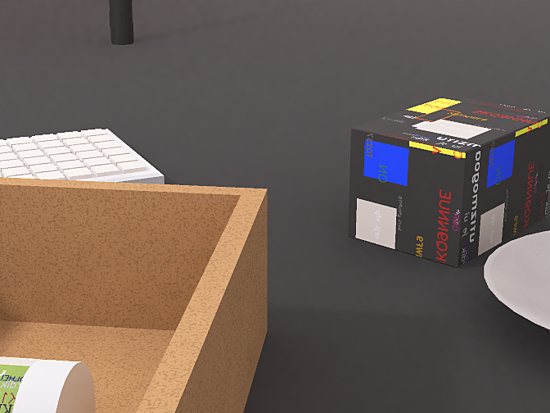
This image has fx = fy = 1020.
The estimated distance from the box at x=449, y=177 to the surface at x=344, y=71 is 0.54 metres.
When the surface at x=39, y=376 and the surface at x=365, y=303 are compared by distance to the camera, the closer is the surface at x=39, y=376.
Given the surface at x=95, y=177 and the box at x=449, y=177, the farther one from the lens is the surface at x=95, y=177.
